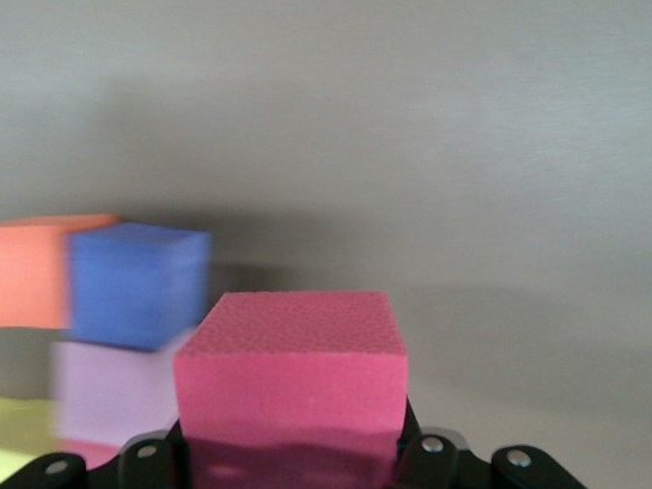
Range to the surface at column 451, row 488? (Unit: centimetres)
10.0 centimetres
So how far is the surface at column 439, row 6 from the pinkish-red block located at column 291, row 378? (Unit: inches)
9.7 inches
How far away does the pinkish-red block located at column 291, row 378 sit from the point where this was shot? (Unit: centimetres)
12.3 centimetres
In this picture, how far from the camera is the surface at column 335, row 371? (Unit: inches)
4.8 inches
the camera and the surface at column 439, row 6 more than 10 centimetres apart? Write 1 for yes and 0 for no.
1
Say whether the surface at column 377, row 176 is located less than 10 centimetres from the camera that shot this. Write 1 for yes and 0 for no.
0
